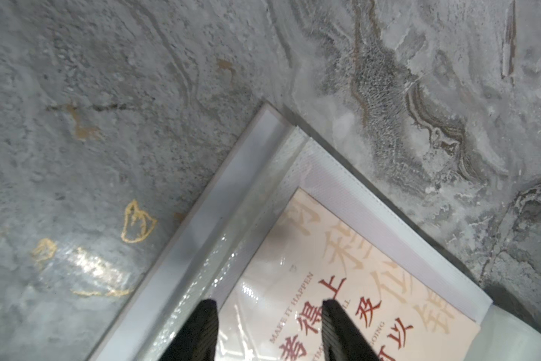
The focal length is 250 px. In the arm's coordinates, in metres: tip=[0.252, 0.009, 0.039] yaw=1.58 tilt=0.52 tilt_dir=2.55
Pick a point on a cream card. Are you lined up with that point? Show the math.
Cream card: at (313, 261)
Going straight down, the gripper lands at: (257, 289)
Error right in the image ≈ 0.028 m
Error up in the image ≈ 0.009 m
Image right, in the arm's axes = (cos(yaw), sin(yaw)) = (cos(1.58), sin(1.58)) = (-0.009, 1.000)
Image up, in the arm's axes = (-sin(yaw), cos(yaw)) = (-1.000, -0.009)
Move = error right × image right + error up × image up = 0.028 × (-0.009, 1.000) + 0.009 × (-1.000, -0.009) = (-0.009, 0.028) m
New position = tip + move = (0.252, 0.009) + (-0.009, 0.028) = (0.243, 0.037) m
Distance to move = √((-0.009)² + 0.028²) = 0.029 m
Lined up (within 0.02 m)? 0.029 ≥ 0.02, so no
